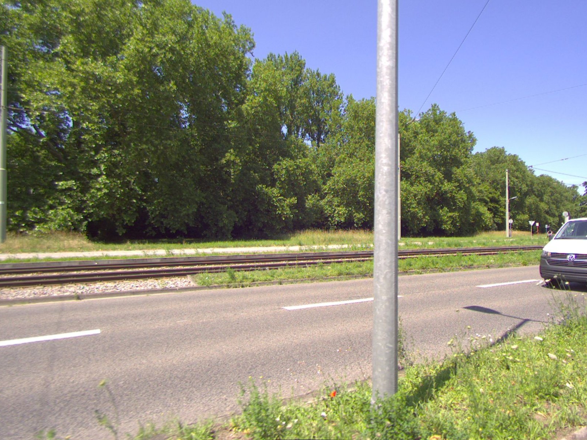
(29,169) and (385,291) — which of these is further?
(29,169)

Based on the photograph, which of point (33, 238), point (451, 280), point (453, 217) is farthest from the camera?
point (453, 217)

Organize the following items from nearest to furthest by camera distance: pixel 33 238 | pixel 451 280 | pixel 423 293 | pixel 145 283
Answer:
pixel 423 293 → pixel 145 283 → pixel 451 280 → pixel 33 238

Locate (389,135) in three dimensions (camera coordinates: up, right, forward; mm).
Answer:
(539, 637, 2373)

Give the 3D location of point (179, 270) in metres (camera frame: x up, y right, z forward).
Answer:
(-1.49, -3.48, 11.21)

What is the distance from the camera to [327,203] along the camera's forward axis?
53567 mm

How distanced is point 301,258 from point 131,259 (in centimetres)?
684

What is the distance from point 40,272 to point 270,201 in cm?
2590

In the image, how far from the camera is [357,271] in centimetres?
1214

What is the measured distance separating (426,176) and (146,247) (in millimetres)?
44933

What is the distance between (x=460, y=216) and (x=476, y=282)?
5440cm

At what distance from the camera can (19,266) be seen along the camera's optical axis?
11.8 metres

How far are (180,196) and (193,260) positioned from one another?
1477 centimetres

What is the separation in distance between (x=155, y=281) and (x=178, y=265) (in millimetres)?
3064

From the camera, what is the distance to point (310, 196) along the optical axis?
175 ft

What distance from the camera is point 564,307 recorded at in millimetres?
4756

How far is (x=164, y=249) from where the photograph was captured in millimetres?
18299

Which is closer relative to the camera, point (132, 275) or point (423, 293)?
point (423, 293)

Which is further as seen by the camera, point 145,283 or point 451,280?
point 451,280

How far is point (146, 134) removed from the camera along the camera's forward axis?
22689 mm

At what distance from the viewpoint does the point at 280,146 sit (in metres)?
37.6

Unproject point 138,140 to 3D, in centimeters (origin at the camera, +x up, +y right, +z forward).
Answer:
(488, -993, 2369)

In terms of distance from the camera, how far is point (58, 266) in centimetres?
1226
